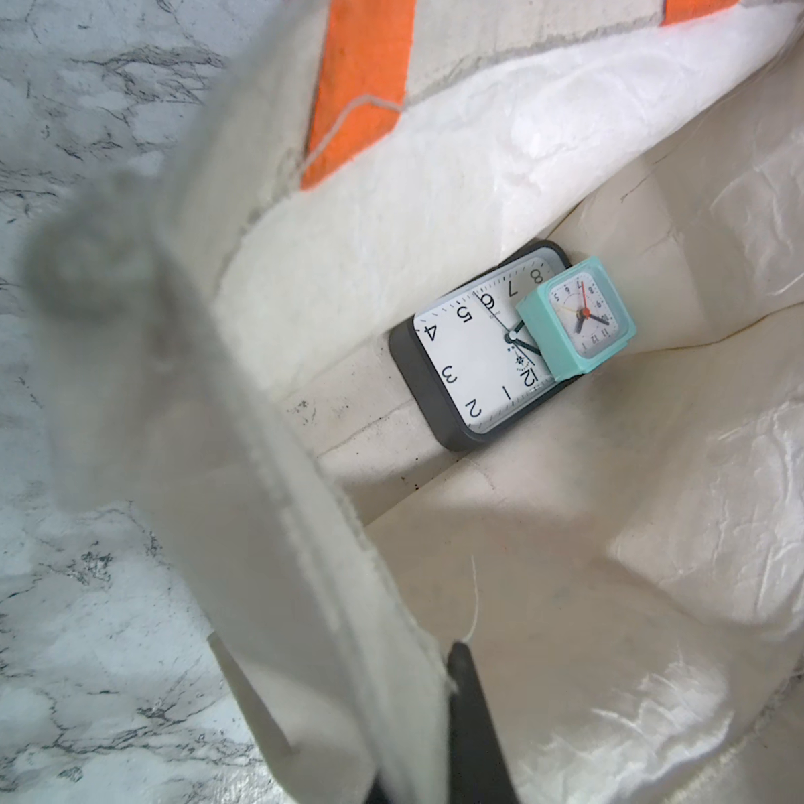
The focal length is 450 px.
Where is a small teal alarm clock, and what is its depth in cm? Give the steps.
Location: (573, 311)
Opposite edges: (553, 276), (600, 363)
Span in the image = sqrt((600 - 553)^2 + (363 - 276)^2) = 99 px
True span ≈ 6.2 cm
Distance = focal length * true span / span in the image = 450 * 6.2 / 99 = 28.2 cm
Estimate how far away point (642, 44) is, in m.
0.14
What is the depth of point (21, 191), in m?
0.28
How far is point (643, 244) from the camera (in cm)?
29.2
